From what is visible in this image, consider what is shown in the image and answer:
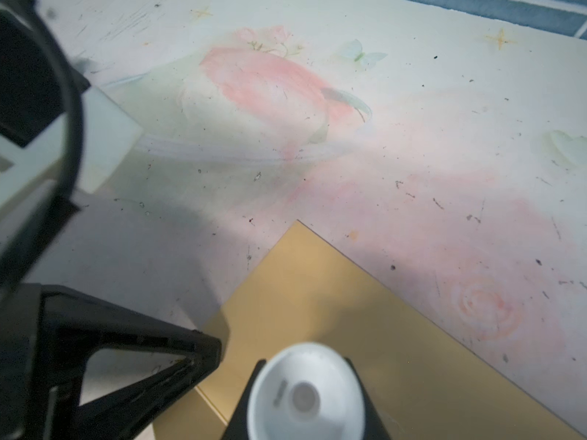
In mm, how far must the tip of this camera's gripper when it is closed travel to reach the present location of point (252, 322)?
63

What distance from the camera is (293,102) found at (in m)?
0.233

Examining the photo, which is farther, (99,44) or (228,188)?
(99,44)

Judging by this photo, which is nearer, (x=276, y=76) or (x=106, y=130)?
(x=106, y=130)

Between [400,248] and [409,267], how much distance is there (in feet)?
0.043

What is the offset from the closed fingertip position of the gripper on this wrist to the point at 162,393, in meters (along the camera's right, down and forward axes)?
(-0.061, 0.019, 0.019)

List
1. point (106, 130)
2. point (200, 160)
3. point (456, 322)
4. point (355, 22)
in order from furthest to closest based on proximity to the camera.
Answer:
point (355, 22) → point (200, 160) → point (456, 322) → point (106, 130)

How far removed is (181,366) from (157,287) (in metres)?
0.055

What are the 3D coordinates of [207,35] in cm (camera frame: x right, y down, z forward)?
(-9.5, -19.0, 28.5)

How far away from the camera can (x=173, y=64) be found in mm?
265

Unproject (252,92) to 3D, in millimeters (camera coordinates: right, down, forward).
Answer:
(-38, -112, 241)

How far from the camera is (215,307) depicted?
0.154 meters

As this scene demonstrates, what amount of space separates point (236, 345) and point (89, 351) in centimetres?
7.4

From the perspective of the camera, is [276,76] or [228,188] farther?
[276,76]

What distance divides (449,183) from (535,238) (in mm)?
64

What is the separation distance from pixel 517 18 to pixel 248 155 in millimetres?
362

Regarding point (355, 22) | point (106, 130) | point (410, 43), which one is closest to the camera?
point (106, 130)

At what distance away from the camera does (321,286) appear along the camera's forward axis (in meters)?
0.157

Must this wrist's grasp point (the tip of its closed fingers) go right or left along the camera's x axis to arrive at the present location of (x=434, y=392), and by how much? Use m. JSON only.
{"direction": "right", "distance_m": 0.075}

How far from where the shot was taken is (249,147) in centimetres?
21.1

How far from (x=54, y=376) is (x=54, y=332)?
0.012 metres

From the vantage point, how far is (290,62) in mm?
259

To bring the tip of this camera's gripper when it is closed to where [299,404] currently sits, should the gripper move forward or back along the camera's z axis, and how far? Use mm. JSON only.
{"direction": "back", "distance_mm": 22}

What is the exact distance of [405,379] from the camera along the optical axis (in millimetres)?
132

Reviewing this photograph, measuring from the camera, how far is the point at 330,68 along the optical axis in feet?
0.826

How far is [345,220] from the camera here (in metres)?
0.177

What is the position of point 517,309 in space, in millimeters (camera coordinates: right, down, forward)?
(137, 51, 145)
